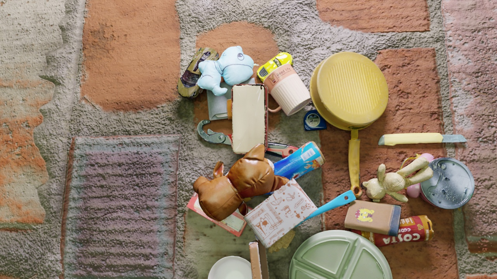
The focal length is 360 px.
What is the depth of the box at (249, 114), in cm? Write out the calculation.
Edge pixels: (244, 84), (244, 154)
Real span across the view ≈ 16.9 cm
Span in the image = 154 - 84 = 70 px
Depth = focal length × real span / span in the image = 360 × 16.9 / 70 = 86.9 cm
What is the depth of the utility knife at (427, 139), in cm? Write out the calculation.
Edge pixels: (378, 140), (464, 137)
Real span across the view ≈ 21.0 cm
Span in the image = √((464 - 378)² + (140 - 137)²) = 86 px
Depth = focal length × real span / span in the image = 360 × 21.0 / 86 = 87.9 cm
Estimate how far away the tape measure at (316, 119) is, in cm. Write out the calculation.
Edge pixels: (303, 121), (325, 121)
Real span across the view ≈ 5.6 cm
Span in the image = 325 - 303 = 22 px
Depth = focal length × real span / span in the image = 360 × 5.6 / 22 = 91.6 cm
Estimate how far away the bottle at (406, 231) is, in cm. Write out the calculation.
Edge pixels: (350, 230), (430, 220)
Real span across the view ≈ 18.6 cm
Span in the image = √((430 - 350)² + (230 - 220)²) = 81 px
Depth = focal length × real span / span in the image = 360 × 18.6 / 81 = 82.7 cm
